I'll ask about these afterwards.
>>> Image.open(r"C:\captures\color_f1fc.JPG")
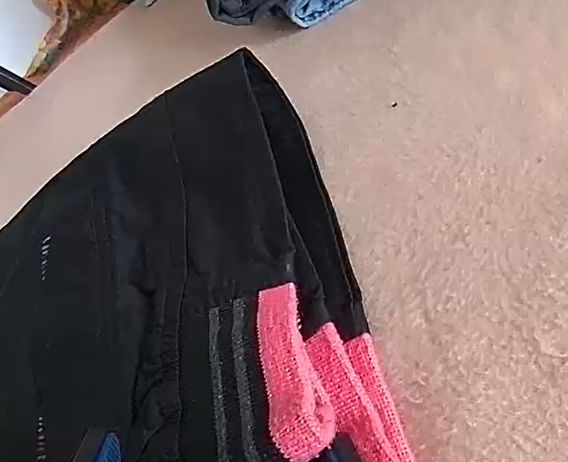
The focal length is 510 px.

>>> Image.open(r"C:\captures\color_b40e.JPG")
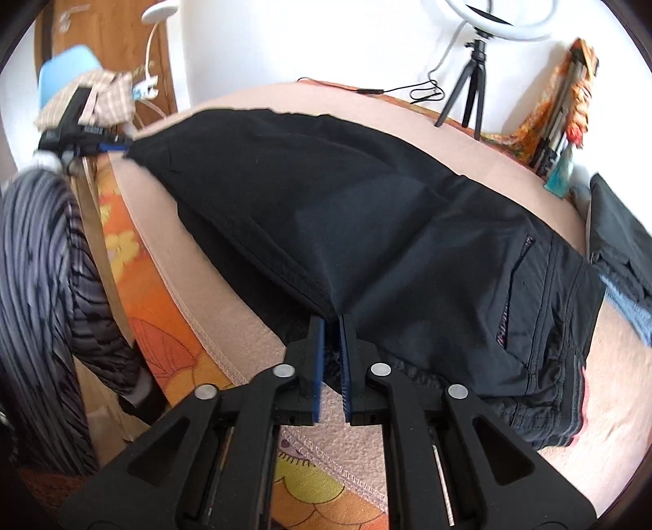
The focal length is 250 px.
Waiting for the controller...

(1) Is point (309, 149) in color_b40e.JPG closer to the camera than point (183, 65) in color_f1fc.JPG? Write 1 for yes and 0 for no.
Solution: 1
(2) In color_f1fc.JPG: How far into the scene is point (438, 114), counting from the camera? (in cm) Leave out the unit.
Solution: 17.5
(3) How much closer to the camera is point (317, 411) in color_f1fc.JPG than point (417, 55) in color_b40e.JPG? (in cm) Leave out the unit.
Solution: 26.4
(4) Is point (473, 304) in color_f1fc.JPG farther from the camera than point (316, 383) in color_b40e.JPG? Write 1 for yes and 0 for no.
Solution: 1
